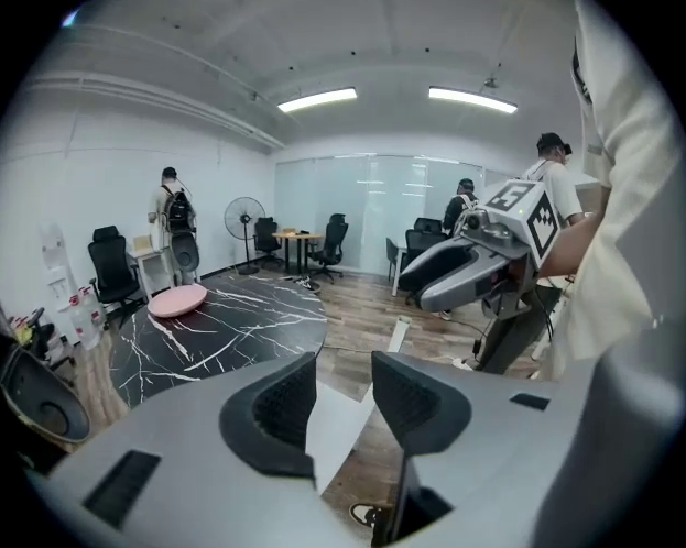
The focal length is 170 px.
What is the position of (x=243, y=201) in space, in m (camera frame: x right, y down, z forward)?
(-1.773, -1.295, 2.578)

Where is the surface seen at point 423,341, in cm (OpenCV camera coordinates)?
(77.3, 65.3, 144.4)

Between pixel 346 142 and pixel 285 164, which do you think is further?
pixel 285 164

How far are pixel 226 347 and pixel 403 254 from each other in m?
2.27

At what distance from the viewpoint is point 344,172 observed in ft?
9.75

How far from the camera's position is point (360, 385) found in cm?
99.2

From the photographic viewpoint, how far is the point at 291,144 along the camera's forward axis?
119.16 inches

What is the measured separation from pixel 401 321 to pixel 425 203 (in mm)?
3144

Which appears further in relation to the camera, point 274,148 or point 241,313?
point 274,148

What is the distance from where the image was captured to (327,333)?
1.51 m

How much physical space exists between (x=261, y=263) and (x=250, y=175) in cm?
193.1

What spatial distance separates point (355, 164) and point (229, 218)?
252.3 cm

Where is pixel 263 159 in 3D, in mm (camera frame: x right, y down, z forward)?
(-1780, -2594, 3084)

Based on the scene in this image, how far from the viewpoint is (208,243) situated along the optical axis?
2475 mm

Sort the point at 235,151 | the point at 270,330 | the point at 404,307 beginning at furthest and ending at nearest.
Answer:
the point at 235,151 → the point at 404,307 → the point at 270,330

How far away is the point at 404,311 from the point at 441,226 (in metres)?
1.14

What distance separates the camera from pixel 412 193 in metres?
2.77

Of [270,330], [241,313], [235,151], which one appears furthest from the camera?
[235,151]

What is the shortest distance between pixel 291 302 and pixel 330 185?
3108mm

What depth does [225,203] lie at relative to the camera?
8.520ft

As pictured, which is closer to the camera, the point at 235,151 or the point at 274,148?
the point at 235,151

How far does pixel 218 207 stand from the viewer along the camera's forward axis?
2492mm

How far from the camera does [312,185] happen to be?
10.497ft
